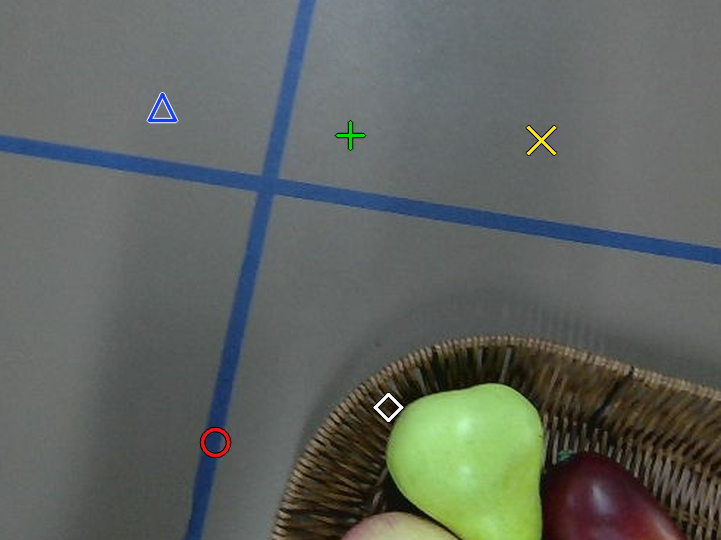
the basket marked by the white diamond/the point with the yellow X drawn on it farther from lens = point with the yellow X drawn on it
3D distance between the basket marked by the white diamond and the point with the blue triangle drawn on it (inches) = 8.8
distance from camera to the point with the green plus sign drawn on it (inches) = 16.2
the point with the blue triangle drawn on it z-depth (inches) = 16.2
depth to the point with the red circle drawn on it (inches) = 15.0
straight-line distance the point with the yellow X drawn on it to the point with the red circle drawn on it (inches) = 10.3
